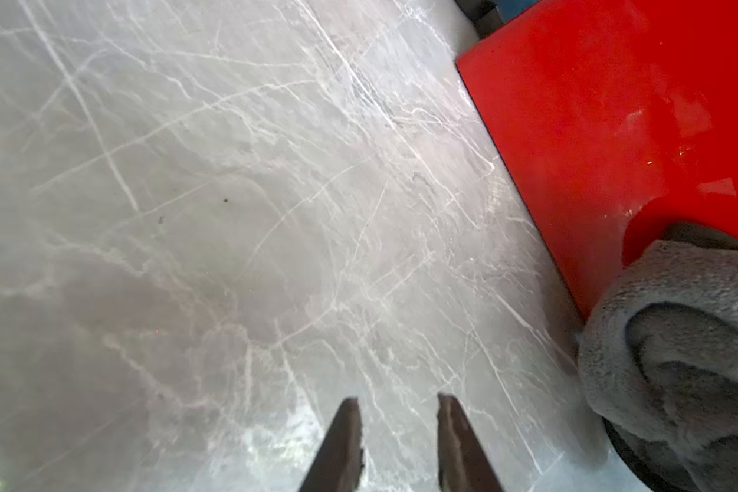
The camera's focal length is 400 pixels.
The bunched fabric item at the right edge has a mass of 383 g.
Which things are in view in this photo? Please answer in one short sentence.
A veined grey marble-like surface, a glossy red object, a bunched grey fabric item and two dark gripper fingertips are in view.

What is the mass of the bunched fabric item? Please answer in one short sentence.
The bunched fabric item has a mass of 383 g.

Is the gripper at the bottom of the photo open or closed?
It is open.

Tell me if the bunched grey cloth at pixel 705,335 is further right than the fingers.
yes

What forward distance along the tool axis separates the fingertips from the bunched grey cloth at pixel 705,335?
64 millimeters in the pointing direction.

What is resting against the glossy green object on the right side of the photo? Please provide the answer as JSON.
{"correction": "The glossy object on the right is red, not green.", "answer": "a bunched grey cloth"}

